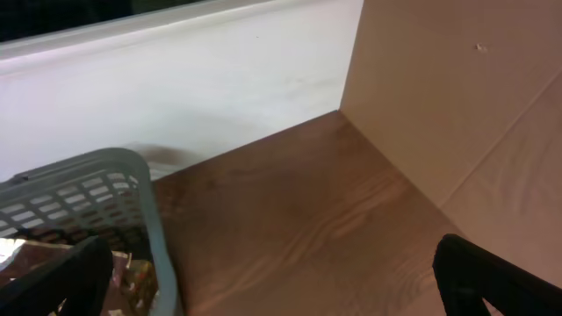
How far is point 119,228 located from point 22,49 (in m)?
0.34

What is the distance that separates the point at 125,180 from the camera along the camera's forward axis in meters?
0.47

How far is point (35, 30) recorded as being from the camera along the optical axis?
1.611ft

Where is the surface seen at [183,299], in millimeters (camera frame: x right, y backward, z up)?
(-189, -560, -283)

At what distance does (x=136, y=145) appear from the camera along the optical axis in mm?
657

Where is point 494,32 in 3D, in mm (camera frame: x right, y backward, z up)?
(345, -450, 198)

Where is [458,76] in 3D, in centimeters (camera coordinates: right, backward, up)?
(33.7, -52.7, 14.9)

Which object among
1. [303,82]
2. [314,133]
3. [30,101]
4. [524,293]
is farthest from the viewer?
[314,133]

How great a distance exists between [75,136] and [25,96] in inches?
4.44

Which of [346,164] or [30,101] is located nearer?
[30,101]

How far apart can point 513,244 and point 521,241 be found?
0.02 metres

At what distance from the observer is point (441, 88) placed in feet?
1.87

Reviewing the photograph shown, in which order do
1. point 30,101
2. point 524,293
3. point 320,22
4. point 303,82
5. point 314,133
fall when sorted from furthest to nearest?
point 314,133
point 303,82
point 320,22
point 30,101
point 524,293

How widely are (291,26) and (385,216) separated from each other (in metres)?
0.49

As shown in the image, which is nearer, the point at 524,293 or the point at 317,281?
the point at 524,293

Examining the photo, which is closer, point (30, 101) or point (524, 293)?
point (524, 293)

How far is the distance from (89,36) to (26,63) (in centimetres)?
10.3

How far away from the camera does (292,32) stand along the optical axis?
64.3 centimetres

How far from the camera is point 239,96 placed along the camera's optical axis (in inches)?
27.50

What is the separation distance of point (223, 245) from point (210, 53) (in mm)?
412

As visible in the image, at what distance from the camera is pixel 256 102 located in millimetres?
736

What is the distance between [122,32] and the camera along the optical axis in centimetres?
49.2

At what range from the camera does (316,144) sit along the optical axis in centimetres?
82.7
